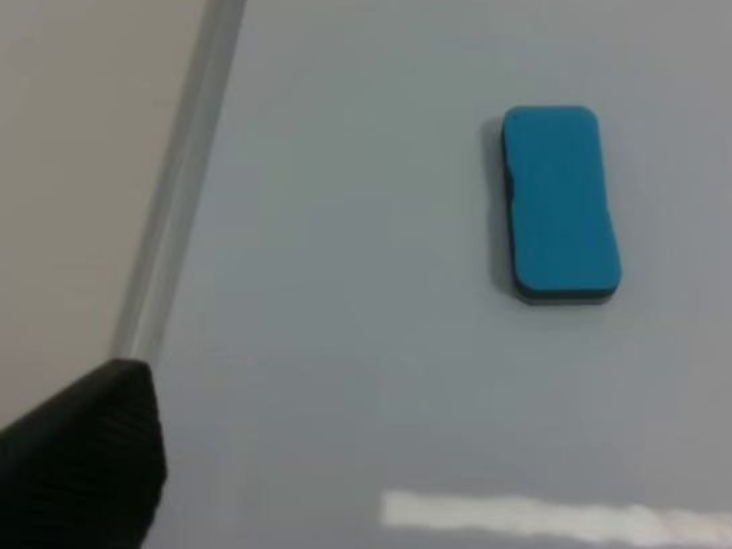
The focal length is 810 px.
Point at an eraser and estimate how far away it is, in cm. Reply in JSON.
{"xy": [560, 207], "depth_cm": 35.0}
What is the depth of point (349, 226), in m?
0.374
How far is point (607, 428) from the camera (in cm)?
32.3
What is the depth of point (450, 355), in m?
0.338
